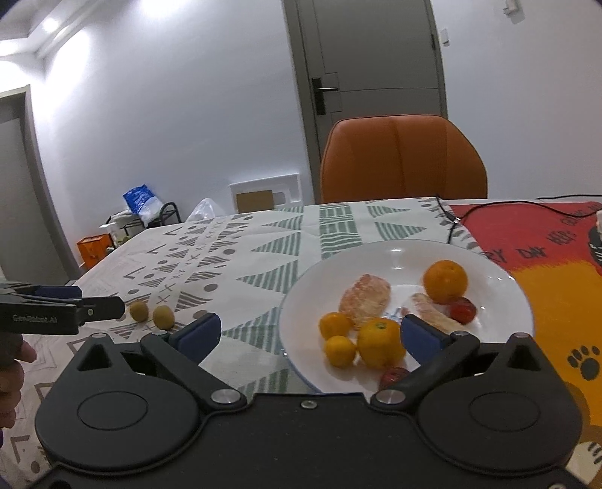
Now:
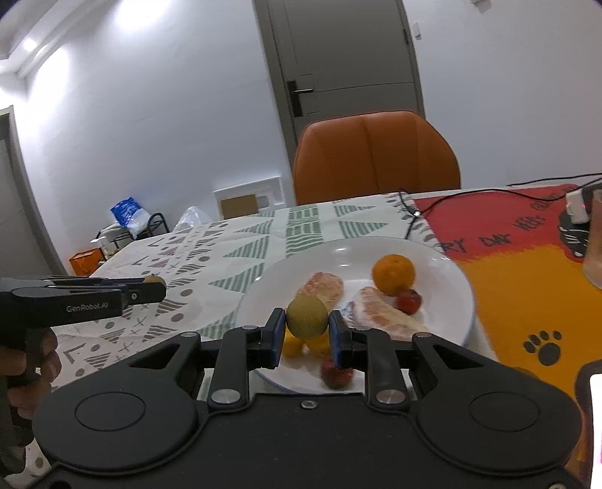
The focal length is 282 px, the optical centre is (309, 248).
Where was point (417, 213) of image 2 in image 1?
[456, 220]
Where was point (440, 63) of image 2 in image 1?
[467, 71]
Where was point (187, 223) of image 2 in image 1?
[201, 215]
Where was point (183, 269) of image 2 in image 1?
[205, 261]
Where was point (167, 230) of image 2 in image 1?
[180, 220]
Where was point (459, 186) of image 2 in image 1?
[487, 195]
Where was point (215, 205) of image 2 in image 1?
[230, 198]
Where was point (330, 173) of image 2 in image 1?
[358, 173]
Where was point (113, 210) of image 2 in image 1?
[125, 196]
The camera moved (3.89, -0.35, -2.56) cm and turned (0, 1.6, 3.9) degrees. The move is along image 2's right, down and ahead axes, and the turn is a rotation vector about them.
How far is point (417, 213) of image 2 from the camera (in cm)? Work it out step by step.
Same point in image 1: (456, 220)
Lens distortion: too large to triangulate
Depth by eye ≈ 40.4 cm
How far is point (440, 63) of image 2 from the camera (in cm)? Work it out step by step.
Same point in image 1: (467, 71)
Lens distortion: too large to triangulate
Depth by eye ≈ 107.2 cm
